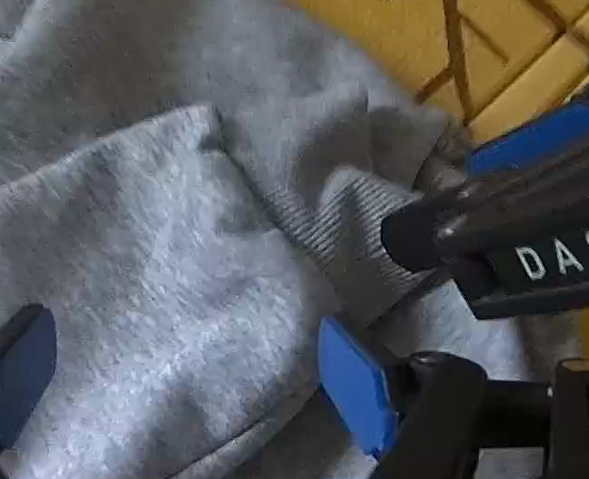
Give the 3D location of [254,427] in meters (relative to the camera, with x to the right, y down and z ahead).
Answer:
(-0.011, 0.059, 0.209)

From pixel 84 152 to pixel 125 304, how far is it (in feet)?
0.194

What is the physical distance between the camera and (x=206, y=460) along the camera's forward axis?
0.676 ft

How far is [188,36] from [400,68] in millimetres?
103

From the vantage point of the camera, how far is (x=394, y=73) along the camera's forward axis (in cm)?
31.6

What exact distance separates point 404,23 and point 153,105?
141 mm

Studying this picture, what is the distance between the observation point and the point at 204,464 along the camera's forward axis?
0.675ft

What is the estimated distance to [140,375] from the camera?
0.717 feet

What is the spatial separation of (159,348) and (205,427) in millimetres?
34

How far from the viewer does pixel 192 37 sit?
0.939 feet

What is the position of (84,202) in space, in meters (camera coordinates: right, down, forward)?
(-0.077, -0.013, 0.241)

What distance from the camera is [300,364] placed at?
0.210m

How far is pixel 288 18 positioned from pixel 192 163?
92 millimetres

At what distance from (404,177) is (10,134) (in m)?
0.155

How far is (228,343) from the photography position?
218 millimetres

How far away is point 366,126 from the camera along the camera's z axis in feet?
0.834

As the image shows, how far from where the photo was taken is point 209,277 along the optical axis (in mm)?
228

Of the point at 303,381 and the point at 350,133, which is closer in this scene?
the point at 303,381

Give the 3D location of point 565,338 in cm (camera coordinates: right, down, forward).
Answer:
(9.6, 3.6, 22.5)

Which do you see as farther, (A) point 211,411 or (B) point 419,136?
(B) point 419,136
